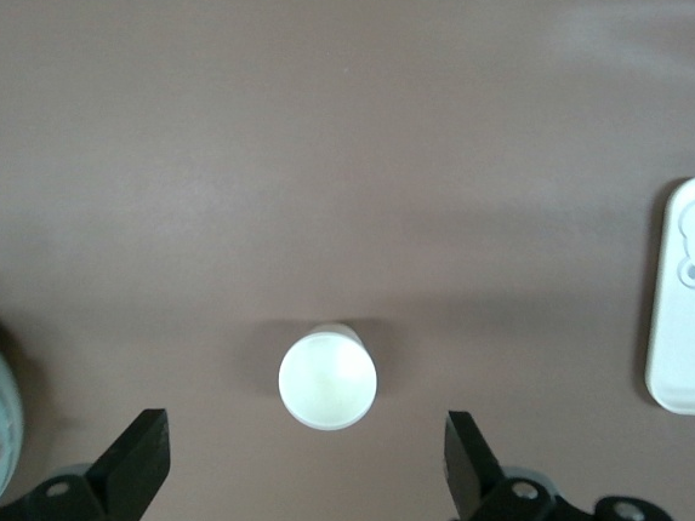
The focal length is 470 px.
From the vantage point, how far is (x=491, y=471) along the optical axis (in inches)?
4.65

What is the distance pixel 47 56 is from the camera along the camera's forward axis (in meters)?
0.423

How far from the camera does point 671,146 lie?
1.425 feet

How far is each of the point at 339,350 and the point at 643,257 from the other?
30.4cm

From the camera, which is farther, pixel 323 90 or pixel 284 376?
pixel 323 90

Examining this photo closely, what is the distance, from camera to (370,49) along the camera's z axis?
42.4 centimetres

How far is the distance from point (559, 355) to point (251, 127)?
0.362 m

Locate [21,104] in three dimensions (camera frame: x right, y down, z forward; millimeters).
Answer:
(-305, -146, 427)

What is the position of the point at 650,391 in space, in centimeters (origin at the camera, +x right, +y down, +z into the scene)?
(28.5, 12.4, 44.7)

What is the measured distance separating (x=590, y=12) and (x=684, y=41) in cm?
8.9

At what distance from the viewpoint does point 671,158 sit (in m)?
0.435

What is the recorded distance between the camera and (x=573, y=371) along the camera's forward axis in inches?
17.93

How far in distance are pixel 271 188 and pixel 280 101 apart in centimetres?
8.0

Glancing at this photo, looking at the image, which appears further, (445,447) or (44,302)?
(44,302)

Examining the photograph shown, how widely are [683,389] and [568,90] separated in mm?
303

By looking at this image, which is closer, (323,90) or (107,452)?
(107,452)

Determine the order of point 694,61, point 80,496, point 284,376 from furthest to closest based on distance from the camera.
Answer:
point 694,61 > point 284,376 > point 80,496

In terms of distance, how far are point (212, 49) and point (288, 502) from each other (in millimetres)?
443

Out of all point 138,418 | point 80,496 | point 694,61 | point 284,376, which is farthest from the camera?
point 694,61

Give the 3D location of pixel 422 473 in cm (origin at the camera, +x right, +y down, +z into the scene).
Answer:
(7.4, 21.0, 46.6)

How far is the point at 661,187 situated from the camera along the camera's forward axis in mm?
438

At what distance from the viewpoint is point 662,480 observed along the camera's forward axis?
46.7 cm

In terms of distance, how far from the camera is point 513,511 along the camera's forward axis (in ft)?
0.327
